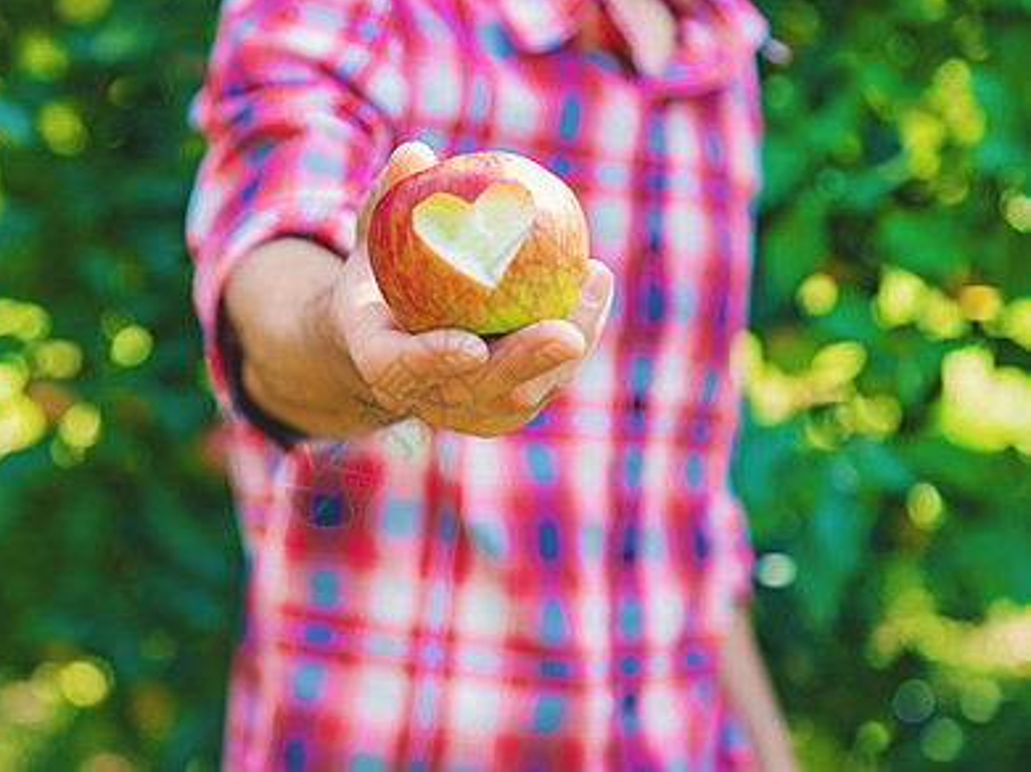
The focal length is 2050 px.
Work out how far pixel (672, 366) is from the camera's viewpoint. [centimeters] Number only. 97.4
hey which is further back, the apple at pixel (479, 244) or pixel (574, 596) pixel (574, 596)
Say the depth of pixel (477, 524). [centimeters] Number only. 90.3
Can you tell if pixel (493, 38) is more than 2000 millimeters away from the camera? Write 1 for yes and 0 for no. 0
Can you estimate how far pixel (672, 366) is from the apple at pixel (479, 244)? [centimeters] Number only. 25.7
